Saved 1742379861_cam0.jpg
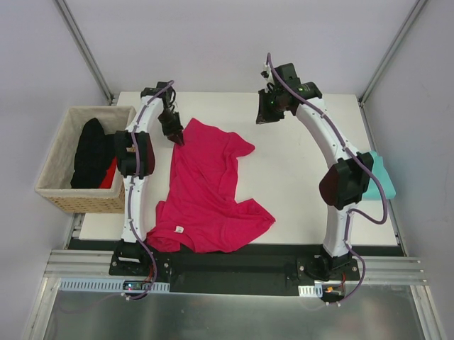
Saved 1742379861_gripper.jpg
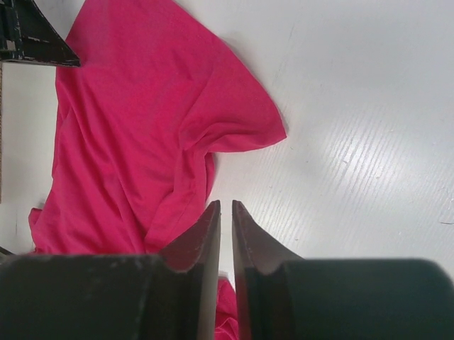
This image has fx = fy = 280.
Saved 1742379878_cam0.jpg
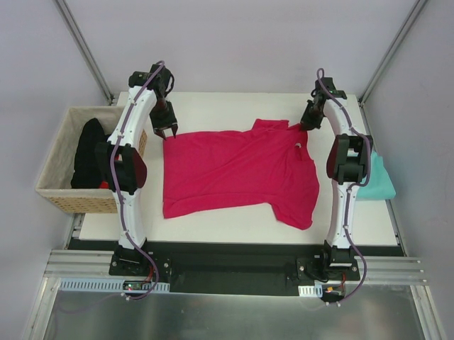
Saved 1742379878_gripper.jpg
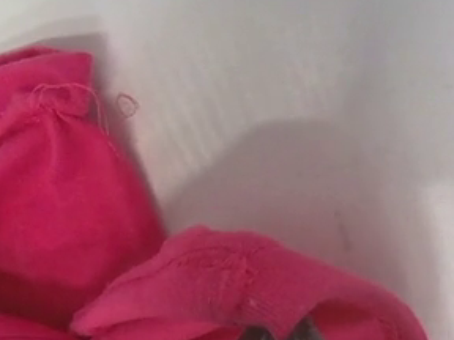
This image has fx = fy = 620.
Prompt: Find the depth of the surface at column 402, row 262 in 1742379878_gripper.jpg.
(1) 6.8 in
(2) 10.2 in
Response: 1

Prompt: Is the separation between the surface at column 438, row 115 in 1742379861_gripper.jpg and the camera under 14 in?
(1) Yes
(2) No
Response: 1

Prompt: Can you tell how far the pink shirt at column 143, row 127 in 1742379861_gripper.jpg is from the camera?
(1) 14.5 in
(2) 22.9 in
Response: 1

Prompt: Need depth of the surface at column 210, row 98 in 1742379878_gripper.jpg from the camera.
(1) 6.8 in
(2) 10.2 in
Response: 1

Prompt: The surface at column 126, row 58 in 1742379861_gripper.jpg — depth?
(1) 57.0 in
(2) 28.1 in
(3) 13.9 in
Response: 3

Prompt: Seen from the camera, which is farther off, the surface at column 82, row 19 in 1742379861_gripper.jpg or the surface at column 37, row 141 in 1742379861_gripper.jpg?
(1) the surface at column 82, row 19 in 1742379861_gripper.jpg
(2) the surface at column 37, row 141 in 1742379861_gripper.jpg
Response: 2

